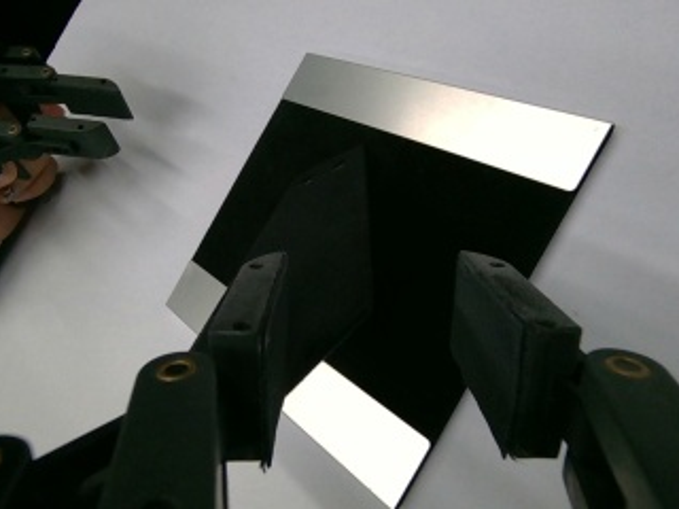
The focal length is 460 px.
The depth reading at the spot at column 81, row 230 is 31.6 cm.
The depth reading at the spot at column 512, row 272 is 9.2 cm.
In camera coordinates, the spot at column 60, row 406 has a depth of 27.6 cm.
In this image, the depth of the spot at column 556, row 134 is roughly 17.4 cm.
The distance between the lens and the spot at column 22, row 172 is 27.3 cm.
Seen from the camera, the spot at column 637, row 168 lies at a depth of 16.0 cm.
